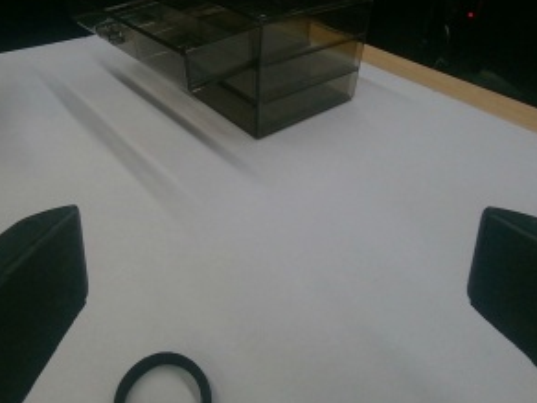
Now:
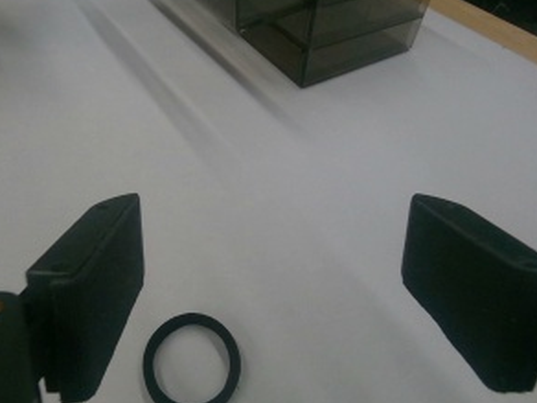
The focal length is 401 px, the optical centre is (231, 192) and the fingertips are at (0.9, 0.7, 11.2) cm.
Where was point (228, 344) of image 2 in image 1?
[199, 380]
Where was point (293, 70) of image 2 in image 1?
[247, 124]
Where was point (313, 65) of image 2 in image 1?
[265, 118]
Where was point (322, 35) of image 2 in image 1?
[270, 91]
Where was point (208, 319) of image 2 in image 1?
[180, 357]
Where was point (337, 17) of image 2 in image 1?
[281, 74]
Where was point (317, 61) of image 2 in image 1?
[268, 114]
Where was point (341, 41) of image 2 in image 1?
[287, 95]
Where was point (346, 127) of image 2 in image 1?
[301, 170]
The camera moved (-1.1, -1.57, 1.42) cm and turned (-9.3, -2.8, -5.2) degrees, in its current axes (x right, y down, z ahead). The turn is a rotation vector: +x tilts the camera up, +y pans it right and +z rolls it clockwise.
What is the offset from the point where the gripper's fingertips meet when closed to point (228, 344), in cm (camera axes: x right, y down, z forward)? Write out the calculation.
In image 1: (199, 380)
Lens distortion: small
With the camera's turn undone = (199, 380) rotated by (9.3, 2.8, 5.2) degrees = (207, 303)
Disparity in y = 303 - 344 = -41 px
Pixels from centre = 303 - 192 = 111 px
Depth = (focal length * move down - pixels from centre * move ahead) / disparity = (401 * (-1.57) - 111 * 1.42) / (-41) = (-629.57 - 157.62) / (-41) = -787.19 / (-41) = 19.2 cm
Right of the camera = (x - centre x) * depth / focal length = (228 - 231) * 19.2 / 401 = -0.1 cm
Down from the camera = (y - centre y) * depth / focal length = (344 - 192) * 19.2 / 401 = 7.3 cm
From the fingertips = (right, down, depth) - fingertips = (-0.1, 7.3, 19.2) - (0.9, 0.7, 11.2) = (-1.0, 6.6, 8.0) cm
Is that point where the fingertips would close? no
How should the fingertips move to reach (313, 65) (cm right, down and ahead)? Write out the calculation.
In image 1: (265, 118)
Lens distortion: small
With the camera's turn undone = (265, 118) rotated by (9.3, 2.8, 5.2) degrees = (297, 52)
Disparity in x = 297 - 313 = -16 px
Pixels from centre = 297 - 231 = 66 px
Depth = (focal length * move right - pixels from centre * move ahead) / disparity = (401 * (-1.1) - 66 * 1.42) / (-16) = (-441.1 - 93.72) / (-16) = -534.82 / (-16) = 33.4 cm
Right of the camera = (x - centre x) * depth / focal length = (313 - 231) * 33.4 / 401 = 6.8 cm
Down from the camera = (y - centre y) * depth / focal length = (65 - 192) * 33.4 / 401 = -10.6 cm
From the fingertips = (right, down, depth) - fingertips = (6.8, -10.6, 33.4) - (0.9, 0.7, 11.2) = (5.9, -11.3, 22.2) cm
Is that point where the fingertips would close? no
